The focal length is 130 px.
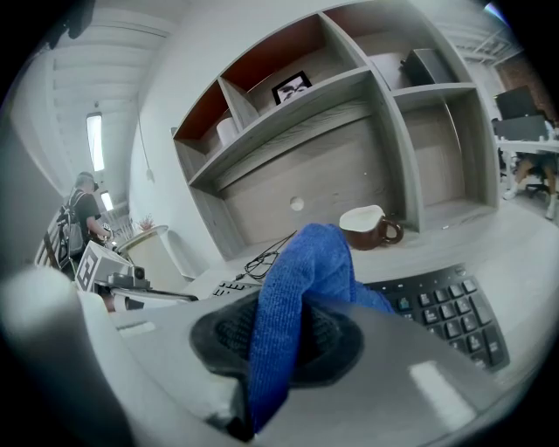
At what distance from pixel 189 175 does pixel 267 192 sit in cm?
31.7

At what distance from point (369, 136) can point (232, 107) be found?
14.16 inches

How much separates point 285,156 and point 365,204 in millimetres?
286

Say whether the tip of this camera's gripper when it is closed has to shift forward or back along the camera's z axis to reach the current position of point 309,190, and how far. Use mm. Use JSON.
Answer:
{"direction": "forward", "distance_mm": 300}

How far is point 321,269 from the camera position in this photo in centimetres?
9.4

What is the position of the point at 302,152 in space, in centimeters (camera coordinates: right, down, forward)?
(6.7, -21.2, 36.7)

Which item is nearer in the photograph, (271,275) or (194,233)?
(271,275)

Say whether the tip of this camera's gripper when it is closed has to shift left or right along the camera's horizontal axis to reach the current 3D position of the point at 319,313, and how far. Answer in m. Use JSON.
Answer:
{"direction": "right", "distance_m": 0.030}

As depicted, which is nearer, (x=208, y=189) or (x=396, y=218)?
(x=396, y=218)

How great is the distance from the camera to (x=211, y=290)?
322 millimetres

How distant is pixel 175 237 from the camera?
1.159m

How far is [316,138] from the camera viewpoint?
1.094ft

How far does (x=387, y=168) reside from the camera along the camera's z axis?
28.4 cm

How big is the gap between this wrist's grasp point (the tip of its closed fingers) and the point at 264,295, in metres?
0.033

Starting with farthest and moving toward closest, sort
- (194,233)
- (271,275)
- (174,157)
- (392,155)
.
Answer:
1. (194,233)
2. (174,157)
3. (392,155)
4. (271,275)

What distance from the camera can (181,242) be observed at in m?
1.113

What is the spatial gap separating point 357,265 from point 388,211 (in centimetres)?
23.2

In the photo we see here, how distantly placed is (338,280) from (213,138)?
640 mm

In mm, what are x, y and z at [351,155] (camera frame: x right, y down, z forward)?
(196, -185, 316)

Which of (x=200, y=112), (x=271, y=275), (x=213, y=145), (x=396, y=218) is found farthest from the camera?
(x=213, y=145)

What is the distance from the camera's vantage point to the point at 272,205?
0.480m

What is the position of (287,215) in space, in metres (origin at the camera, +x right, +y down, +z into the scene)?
(0.027, -0.027, 0.470)

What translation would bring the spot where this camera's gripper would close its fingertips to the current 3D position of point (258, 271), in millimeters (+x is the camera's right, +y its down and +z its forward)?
(-52, 78, 230)

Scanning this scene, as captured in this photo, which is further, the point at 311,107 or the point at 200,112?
the point at 200,112

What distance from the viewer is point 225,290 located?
0.256m

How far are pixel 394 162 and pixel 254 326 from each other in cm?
39.9

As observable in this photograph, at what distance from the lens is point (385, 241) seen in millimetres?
216
